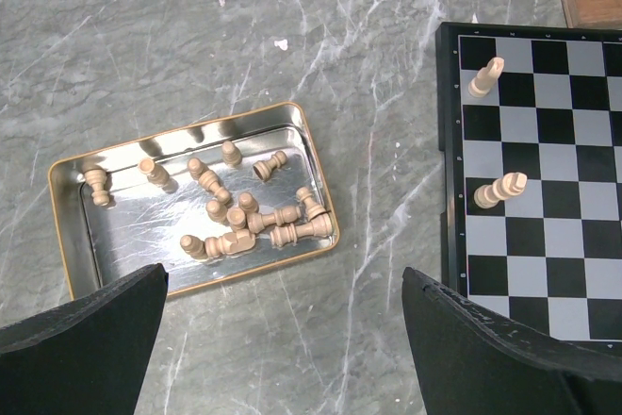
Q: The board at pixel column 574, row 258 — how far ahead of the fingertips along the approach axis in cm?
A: 10.6 cm in the pointing direction.
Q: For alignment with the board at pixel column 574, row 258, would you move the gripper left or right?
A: Looks like right.
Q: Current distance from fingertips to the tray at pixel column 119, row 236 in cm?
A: Close to 22.9 cm.
